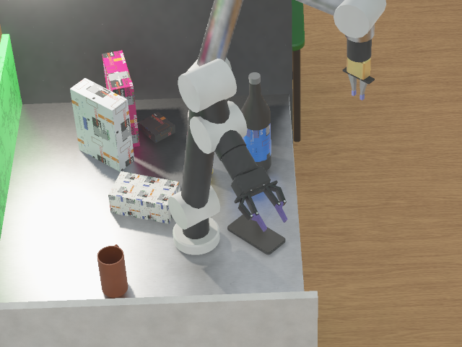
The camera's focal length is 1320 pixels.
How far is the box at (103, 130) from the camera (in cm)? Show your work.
True span ≈ 23.3 cm
Endpoints: (97, 83), (109, 166)
Span in pixels = √((109 − 97)² + (166 − 83)²) = 84 px
Distance from the camera = focal length × true span / span in pixels = 1320 × 23.3 / 84 = 366.1 cm
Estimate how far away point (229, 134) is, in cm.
298.6
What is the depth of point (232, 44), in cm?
370.1
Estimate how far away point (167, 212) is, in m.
3.412
